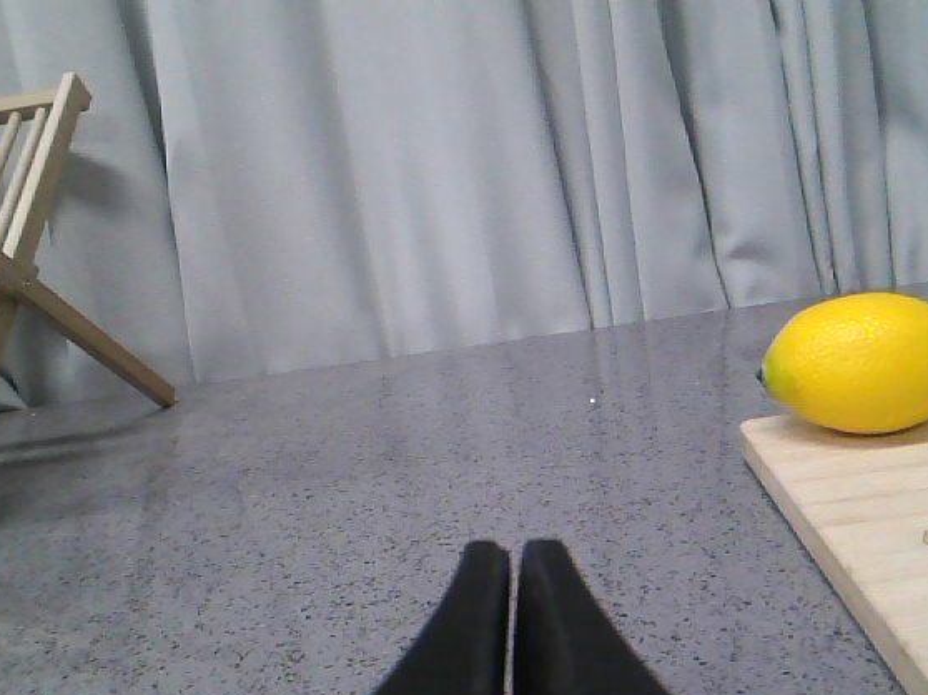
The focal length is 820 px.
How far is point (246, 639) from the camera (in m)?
0.331
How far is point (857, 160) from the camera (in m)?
0.700
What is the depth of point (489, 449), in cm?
49.1
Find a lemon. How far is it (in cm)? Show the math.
Location: (873, 361)
Endpoints: (865, 293), (865, 433)
Span in pixels = 433 − 293 = 140 px
Physical span ≈ 6.3 cm
Distance = focal length × physical span ÷ span in pixels = 820 × 6.3 ÷ 140 = 36.9 cm
